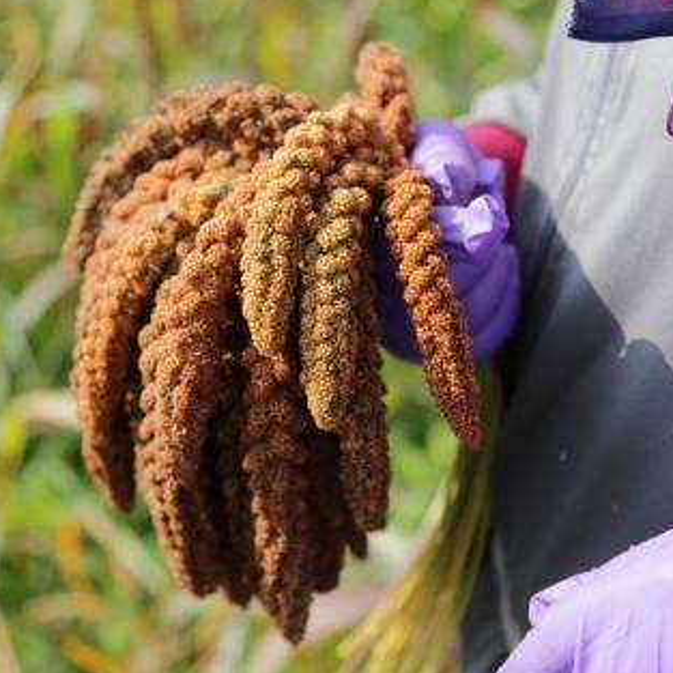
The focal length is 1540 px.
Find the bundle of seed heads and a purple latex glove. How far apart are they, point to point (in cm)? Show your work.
Bundle of seed heads: at (259, 327), depth ≈ 59.2 cm
Purple latex glove: at (459, 244), depth ≈ 63.4 cm
Offset in the image plane ≈ 8.7 cm
Depth offset = 63.4 - 59.2 = 4.2 cm
Straight-line distance = sqrt(offset in the image plane^2 + depth offset^2) = sqrt(8.7^2 + 4.2^2) = 9.7 cm
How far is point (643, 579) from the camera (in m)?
0.56
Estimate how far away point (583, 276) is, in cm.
67.0
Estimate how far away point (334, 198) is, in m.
0.61
